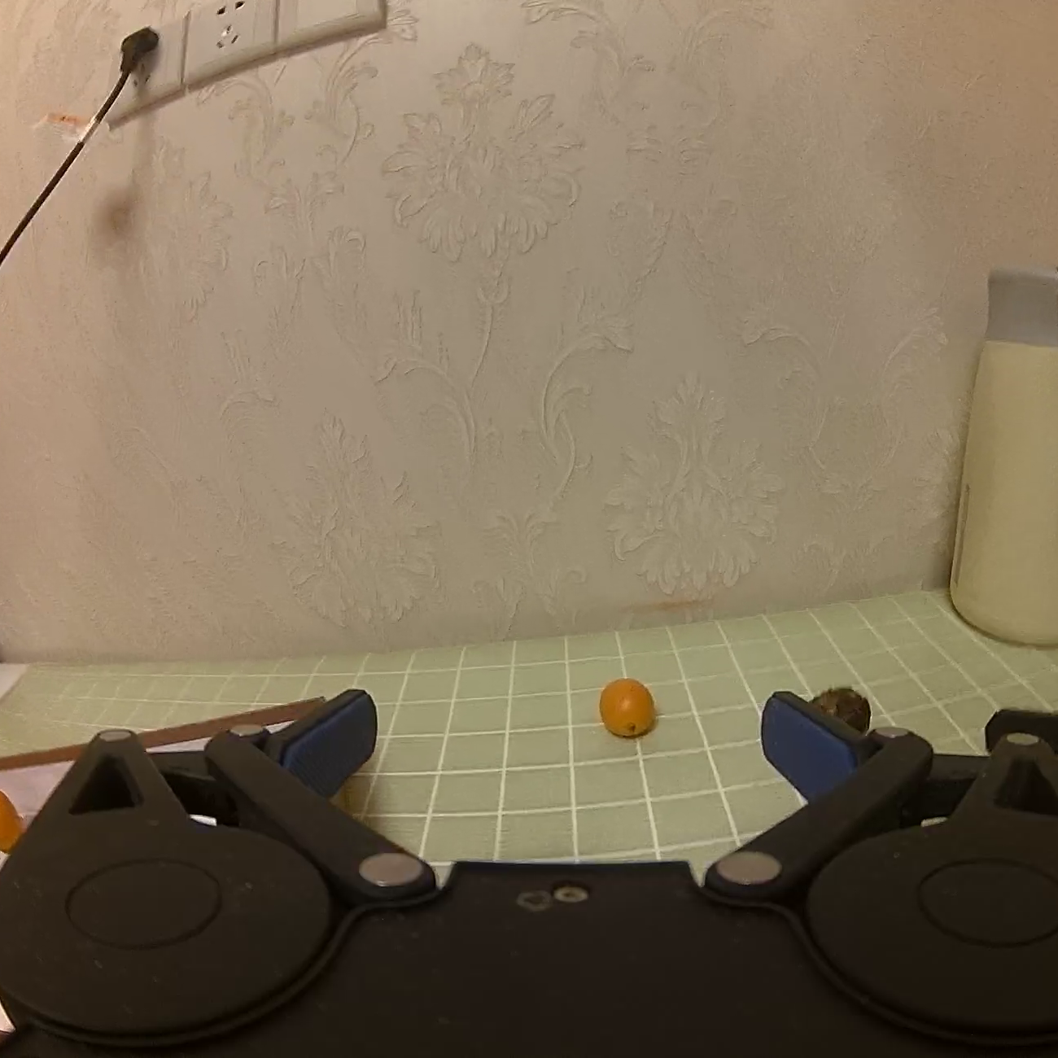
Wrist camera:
How much is the distance from the round orange fruit at (625, 699) to the cream thermos jug at (1050, 413)?
1) 584 mm
2) 1802 mm
3) 333 mm
4) 1026 mm
3)
Planning a pinch grasp on the round orange fruit at (625, 699): how wide is it?
1) 16 mm
2) 31 mm
3) 8 mm
4) 61 mm
2)
Camera-to-round orange fruit at (625, 699) range?
1) 332 mm
2) 936 mm
3) 198 mm
4) 557 mm
1)
How much distance separates the camera from the cream thermos jug at (1050, 413)?
1) 953 mm
2) 299 mm
3) 440 mm
4) 647 mm
2)
